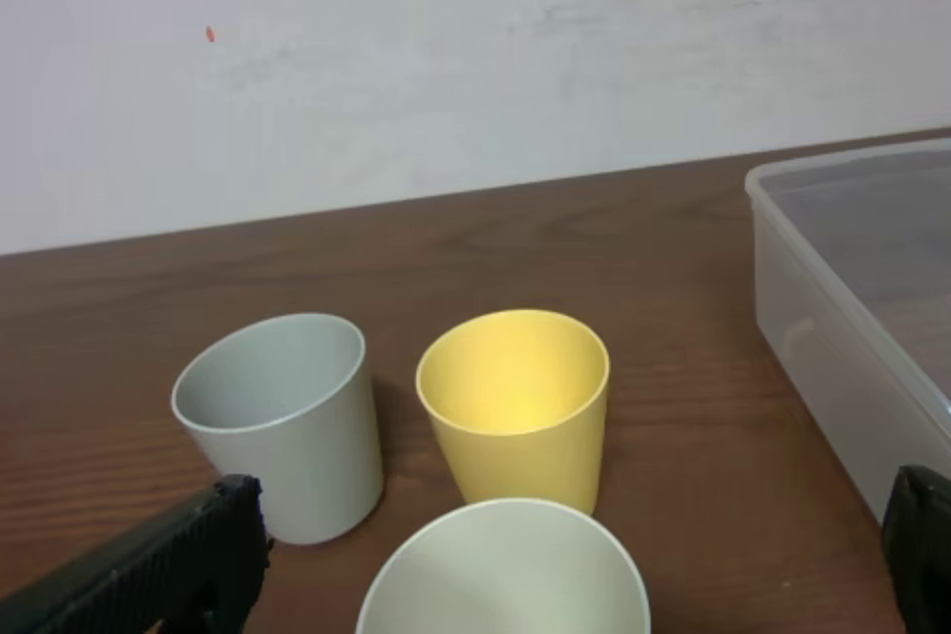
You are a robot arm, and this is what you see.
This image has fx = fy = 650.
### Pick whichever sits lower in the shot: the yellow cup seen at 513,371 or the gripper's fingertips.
the gripper's fingertips

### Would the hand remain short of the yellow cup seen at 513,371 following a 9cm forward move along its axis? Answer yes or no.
yes

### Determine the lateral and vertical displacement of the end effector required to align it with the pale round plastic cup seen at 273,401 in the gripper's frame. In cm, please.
13.6cm to the left, 11.6cm down

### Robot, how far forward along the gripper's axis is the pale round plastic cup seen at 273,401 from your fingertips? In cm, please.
approximately 17.7cm

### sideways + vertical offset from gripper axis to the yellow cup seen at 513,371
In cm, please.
2.2cm to the left, 9.9cm down

